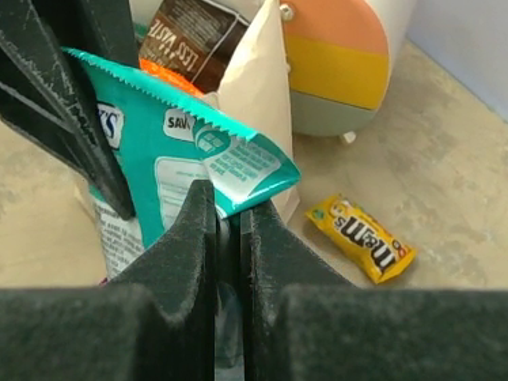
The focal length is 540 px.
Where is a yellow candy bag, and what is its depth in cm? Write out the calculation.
Location: (368, 238)
Opposite edges: (326, 200), (400, 274)
Span in pixels = √((400 − 326)² + (274 − 200)²) = 105 px
Physical span ≈ 11.3 cm
Distance from the camera = focal length × physical span ÷ span in pixels = 540 × 11.3 ÷ 105 = 58.1 cm
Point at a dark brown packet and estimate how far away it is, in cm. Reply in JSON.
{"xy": [189, 33], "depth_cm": 55.3}
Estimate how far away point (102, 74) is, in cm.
17.0
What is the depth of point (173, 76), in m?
0.540
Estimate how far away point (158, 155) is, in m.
0.162
